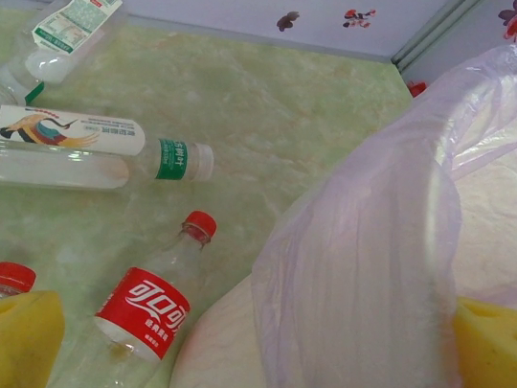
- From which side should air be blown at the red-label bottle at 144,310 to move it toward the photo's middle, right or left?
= left
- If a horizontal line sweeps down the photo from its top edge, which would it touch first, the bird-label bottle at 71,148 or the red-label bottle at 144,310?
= the bird-label bottle
